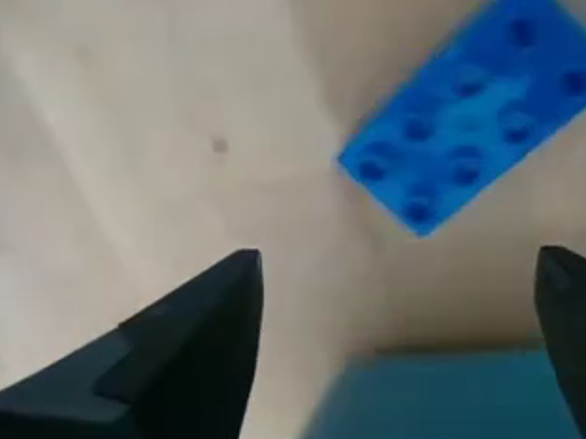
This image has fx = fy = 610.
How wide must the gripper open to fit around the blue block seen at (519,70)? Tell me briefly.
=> 0.030 m
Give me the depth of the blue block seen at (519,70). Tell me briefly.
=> About 0.133 m.
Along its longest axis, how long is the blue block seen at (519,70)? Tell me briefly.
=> Around 0.062 m, longest side.
